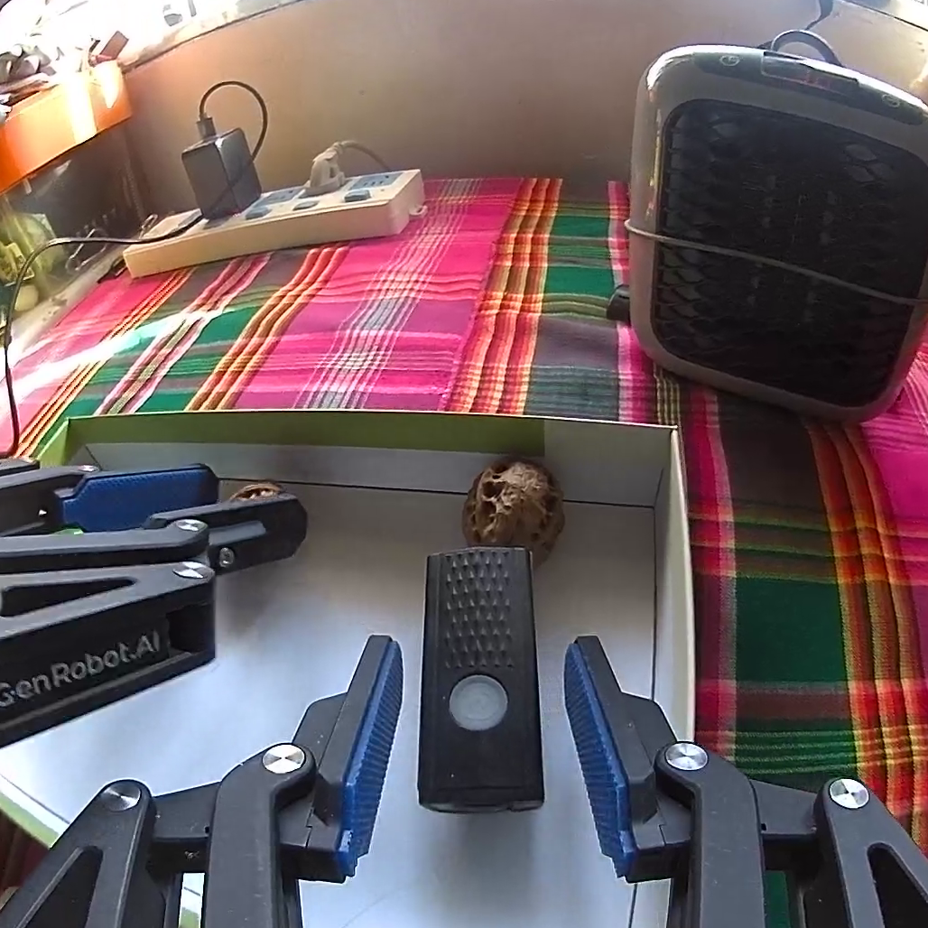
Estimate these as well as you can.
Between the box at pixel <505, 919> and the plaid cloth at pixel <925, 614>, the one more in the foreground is the box.
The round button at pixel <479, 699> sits 12 centimeters from the camera.
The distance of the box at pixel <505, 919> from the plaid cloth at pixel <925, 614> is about 16 centimeters.
